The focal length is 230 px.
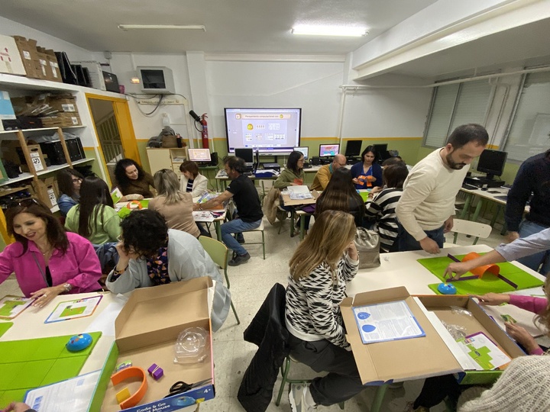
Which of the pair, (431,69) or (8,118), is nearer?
(8,118)

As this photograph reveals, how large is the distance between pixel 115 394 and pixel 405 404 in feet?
5.53

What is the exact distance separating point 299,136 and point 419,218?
4141 millimetres

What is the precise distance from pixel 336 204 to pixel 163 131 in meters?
4.34

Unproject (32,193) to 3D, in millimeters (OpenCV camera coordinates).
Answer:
(-3155, -164, 2988)

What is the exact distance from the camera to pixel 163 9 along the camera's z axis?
2.81 meters

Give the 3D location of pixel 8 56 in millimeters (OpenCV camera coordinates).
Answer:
(-2955, -1653, 2543)

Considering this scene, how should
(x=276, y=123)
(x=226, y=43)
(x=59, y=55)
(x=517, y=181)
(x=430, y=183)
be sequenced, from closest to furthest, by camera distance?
(x=430, y=183), (x=517, y=181), (x=59, y=55), (x=226, y=43), (x=276, y=123)

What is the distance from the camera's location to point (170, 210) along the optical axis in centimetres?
222

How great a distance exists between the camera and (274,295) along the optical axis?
4.27ft

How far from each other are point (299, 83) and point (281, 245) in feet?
12.5

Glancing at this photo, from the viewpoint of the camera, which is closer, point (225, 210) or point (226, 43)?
point (225, 210)

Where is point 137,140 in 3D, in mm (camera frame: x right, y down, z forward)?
(-3145, -1498, 5270)

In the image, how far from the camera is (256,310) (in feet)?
7.40

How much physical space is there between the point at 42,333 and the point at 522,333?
7.22 feet

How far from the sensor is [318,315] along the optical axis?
3.79ft

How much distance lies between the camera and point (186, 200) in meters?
2.33

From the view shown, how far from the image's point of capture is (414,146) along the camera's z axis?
5.89 m

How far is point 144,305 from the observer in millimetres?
1256

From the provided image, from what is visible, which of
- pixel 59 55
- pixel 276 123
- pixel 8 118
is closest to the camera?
pixel 8 118

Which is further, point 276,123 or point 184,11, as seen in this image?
point 276,123

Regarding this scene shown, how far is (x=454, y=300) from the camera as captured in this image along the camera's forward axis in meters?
1.20

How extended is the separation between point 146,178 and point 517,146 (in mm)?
5882
